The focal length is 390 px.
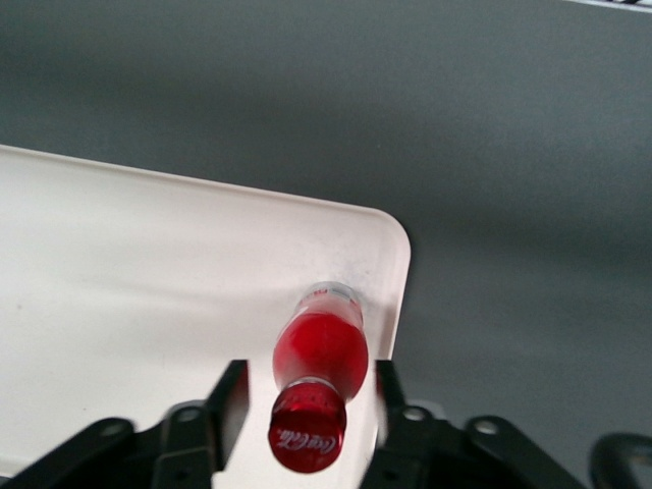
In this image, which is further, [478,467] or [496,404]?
[496,404]

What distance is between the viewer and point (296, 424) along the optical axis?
0.452 feet

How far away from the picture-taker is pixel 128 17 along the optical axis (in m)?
0.306

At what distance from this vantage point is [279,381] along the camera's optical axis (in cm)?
18.7

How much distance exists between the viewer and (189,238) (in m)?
0.316

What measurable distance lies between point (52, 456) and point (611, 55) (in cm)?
40.8

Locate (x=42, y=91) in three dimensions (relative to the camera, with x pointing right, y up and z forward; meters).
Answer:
(-0.231, 0.123, 0.311)

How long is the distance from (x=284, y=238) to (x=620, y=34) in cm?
30.8

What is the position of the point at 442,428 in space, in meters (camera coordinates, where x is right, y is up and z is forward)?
(0.030, -0.050, 0.105)

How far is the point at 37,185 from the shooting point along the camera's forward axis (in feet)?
1.035

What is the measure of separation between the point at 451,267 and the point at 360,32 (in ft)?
0.655

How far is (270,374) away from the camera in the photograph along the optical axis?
1.055 feet

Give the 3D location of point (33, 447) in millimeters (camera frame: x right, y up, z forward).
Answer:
(-251, -171, 328)

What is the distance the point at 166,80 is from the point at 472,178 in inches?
10.03

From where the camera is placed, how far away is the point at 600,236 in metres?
0.313

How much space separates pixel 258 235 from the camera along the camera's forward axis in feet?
1.033

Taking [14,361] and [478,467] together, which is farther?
[14,361]

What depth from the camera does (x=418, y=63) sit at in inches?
12.07

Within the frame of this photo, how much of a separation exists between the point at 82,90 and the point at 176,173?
10.1 cm

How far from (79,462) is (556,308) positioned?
0.332 metres
